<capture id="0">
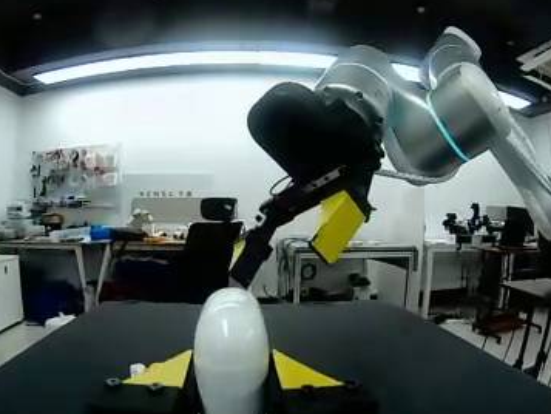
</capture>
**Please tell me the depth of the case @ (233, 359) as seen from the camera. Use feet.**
0.3

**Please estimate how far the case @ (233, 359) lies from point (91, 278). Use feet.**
10.5

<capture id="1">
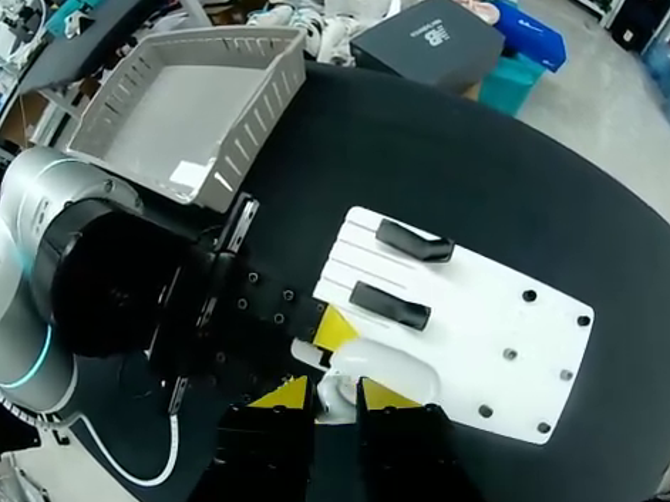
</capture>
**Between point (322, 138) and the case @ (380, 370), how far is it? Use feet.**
0.9

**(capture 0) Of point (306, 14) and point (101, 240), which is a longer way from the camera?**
point (306, 14)

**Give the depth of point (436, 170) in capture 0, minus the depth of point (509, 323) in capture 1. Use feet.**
0.4

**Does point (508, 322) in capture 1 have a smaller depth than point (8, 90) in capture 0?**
Yes.

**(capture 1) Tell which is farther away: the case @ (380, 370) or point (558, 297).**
point (558, 297)

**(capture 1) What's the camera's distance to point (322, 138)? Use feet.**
1.1

